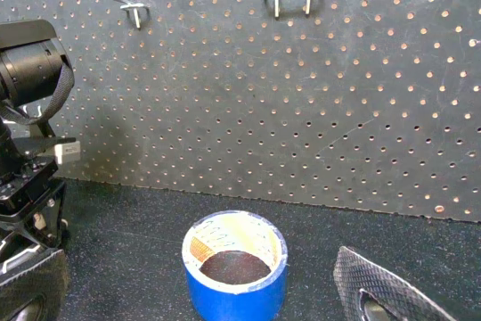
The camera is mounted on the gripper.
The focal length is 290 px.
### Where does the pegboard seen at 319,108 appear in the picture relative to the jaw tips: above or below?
above

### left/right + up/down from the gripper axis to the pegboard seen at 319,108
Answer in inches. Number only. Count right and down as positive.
+4.8, +0.9

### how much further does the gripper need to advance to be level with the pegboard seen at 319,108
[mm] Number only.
234

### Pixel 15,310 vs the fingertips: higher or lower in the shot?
lower

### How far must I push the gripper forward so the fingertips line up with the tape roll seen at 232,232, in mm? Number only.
152

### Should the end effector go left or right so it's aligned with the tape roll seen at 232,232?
right

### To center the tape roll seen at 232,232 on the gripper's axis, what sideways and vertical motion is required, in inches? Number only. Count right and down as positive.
+1.1, +4.9

